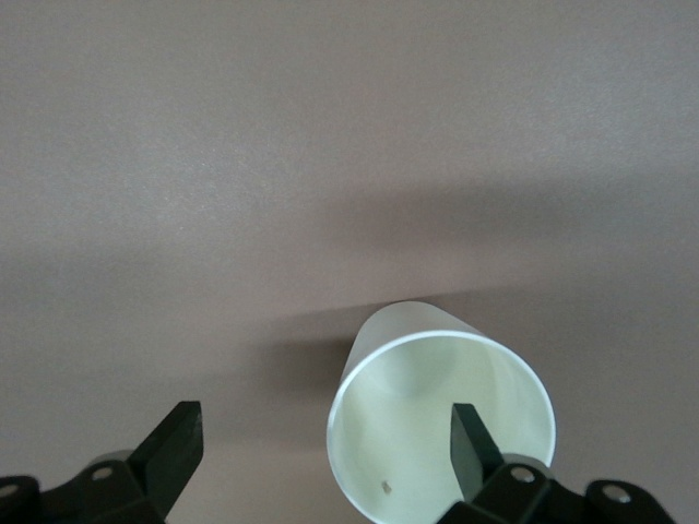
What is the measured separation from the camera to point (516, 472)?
107mm

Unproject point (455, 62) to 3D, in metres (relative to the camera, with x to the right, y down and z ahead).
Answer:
(0.050, -0.098, 0.202)

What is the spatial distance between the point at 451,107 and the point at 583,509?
17.2 centimetres

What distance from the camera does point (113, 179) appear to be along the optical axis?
0.690 feet

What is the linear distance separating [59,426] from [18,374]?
3.5 cm

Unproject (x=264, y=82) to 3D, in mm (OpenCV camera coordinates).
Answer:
(-43, -89, 203)

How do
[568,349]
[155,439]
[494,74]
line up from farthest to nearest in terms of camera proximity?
[568,349], [494,74], [155,439]

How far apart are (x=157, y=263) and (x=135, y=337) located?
0.04m

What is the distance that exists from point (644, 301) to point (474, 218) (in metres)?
0.10

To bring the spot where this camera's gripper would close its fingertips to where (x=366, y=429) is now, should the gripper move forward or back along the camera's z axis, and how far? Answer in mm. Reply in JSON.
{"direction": "forward", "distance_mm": 25}

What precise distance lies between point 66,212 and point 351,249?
14.6cm

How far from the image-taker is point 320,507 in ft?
0.79

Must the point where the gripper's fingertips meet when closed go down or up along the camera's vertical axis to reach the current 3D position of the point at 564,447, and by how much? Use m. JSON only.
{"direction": "down", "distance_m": 0.039}

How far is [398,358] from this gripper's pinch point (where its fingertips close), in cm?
7.0

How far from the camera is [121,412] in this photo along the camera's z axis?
0.756 feet

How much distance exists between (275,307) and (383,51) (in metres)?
0.14

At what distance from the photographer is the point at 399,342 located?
5.45 inches

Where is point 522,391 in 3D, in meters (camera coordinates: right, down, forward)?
(0.063, 0.046, 0.156)

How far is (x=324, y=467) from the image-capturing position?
9.32 inches

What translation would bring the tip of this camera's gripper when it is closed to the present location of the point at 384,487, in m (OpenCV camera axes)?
(0.023, 0.022, -0.004)

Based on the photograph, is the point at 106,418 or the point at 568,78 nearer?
the point at 568,78

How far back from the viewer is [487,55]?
7.95 inches

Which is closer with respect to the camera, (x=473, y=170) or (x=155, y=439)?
(x=155, y=439)

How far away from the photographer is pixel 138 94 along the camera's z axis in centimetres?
20.4

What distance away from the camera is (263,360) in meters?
0.23

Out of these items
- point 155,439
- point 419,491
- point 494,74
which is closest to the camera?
point 155,439

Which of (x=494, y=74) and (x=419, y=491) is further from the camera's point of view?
(x=494, y=74)
